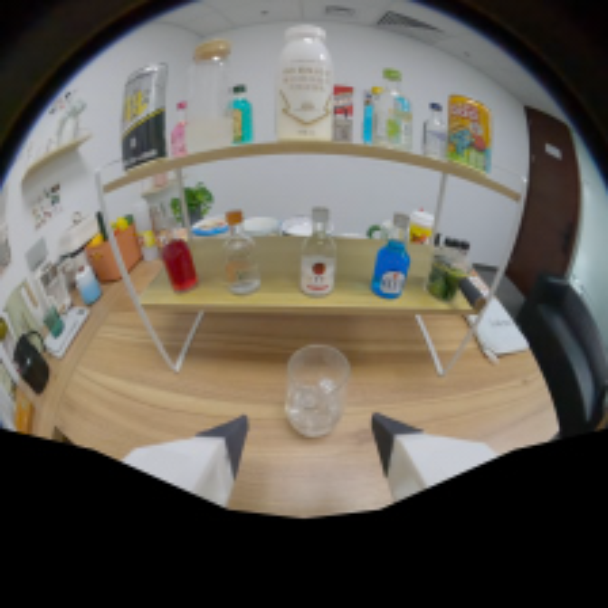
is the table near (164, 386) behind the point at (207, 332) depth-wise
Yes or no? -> no
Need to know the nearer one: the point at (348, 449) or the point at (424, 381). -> the point at (348, 449)
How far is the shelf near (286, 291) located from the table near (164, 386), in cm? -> ~27.7 cm
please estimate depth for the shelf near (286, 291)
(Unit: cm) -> ~28.2 cm
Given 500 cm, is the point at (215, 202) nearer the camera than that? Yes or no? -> yes
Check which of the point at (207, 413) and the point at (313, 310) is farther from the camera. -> the point at (207, 413)
